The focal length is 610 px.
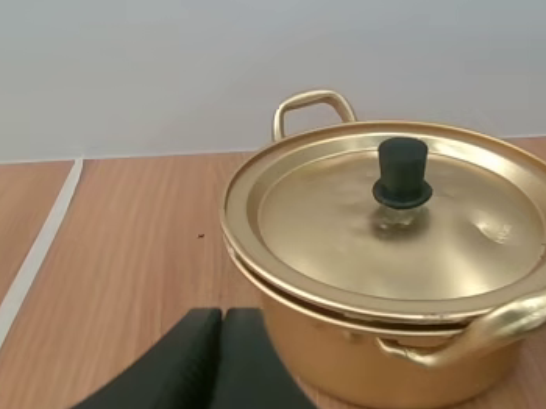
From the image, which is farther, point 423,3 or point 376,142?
point 423,3

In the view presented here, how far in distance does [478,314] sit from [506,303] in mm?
10

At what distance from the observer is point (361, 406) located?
275 millimetres

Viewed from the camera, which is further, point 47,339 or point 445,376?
point 47,339

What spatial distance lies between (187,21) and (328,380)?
0.284 metres

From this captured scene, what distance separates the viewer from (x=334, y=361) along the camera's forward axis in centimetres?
25.5

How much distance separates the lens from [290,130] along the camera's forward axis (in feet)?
1.610

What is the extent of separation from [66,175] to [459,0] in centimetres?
32.8

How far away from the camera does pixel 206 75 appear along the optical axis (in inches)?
18.22

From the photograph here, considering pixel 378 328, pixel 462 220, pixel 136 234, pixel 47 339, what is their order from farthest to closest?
pixel 136 234
pixel 47 339
pixel 462 220
pixel 378 328

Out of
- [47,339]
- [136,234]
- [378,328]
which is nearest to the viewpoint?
[378,328]

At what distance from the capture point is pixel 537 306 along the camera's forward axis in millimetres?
195

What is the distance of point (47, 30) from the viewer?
0.441 m

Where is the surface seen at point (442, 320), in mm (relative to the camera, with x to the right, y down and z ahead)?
(60, 41, 214)

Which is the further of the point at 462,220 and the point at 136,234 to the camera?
the point at 136,234

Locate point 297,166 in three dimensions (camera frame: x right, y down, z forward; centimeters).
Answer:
(1.3, -2.1, 33.1)

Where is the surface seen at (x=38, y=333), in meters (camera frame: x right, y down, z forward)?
(-0.126, 0.069, 0.331)

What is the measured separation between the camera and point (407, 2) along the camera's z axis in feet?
1.418

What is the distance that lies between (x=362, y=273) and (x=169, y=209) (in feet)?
0.705

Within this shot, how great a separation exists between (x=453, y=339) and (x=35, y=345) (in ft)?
0.719

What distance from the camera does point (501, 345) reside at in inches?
7.98

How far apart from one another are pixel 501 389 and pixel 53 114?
1.236 feet

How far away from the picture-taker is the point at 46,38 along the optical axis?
0.444 metres
